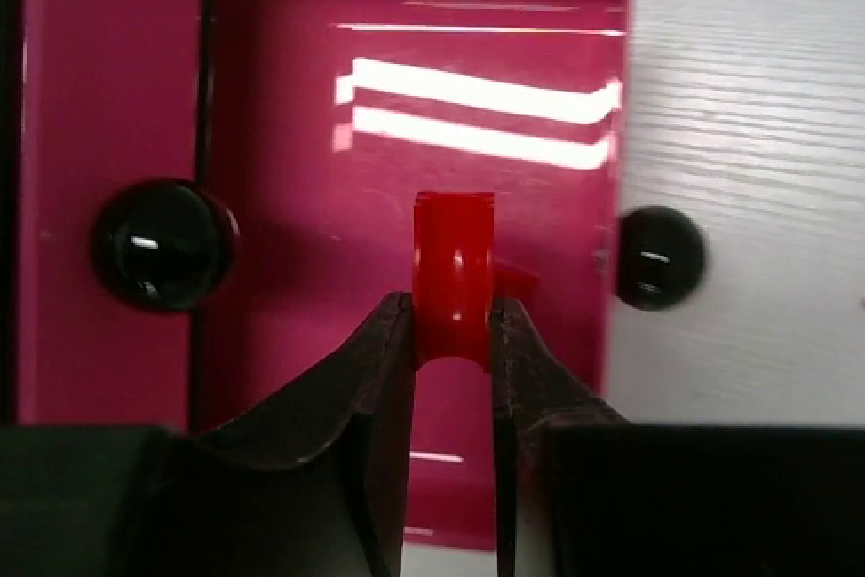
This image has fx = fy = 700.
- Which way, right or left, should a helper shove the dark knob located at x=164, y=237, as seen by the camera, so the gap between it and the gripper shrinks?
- Right.
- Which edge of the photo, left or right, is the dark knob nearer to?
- Left.
